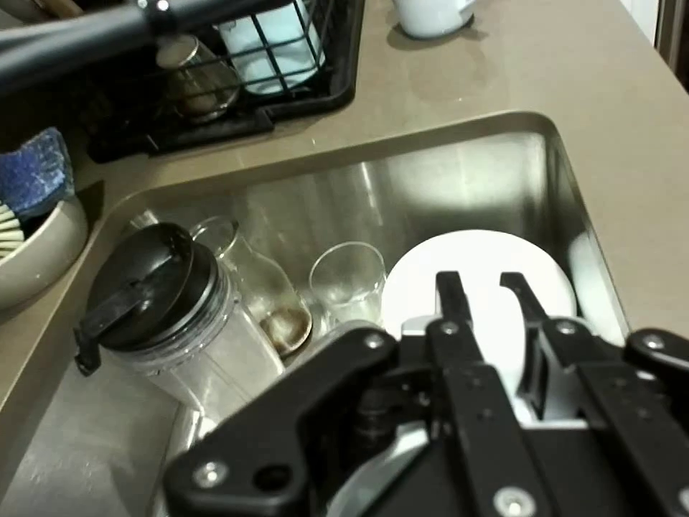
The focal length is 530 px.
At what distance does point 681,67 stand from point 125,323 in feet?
5.076

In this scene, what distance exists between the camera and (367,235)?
53.1 centimetres

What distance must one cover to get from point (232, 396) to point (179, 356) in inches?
2.94

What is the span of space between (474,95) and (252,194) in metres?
0.217

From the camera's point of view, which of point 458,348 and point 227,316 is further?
point 227,316

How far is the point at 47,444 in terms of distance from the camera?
394 mm

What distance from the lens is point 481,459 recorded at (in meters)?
0.075

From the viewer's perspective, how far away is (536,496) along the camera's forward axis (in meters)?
0.068

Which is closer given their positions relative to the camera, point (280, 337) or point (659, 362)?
point (659, 362)

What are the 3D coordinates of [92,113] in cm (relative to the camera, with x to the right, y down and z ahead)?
(-25.5, -14.7, 56.0)

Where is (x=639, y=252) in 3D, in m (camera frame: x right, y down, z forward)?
(0.168, -0.004, 0.288)

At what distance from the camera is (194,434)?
508 millimetres

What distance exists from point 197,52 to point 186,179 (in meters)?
0.116

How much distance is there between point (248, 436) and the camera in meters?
0.092

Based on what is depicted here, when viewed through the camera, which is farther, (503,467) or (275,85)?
(275,85)

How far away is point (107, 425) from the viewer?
1.456 ft

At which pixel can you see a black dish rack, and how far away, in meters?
[345, 72], 0.508 meters

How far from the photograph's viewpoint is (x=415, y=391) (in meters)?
0.121
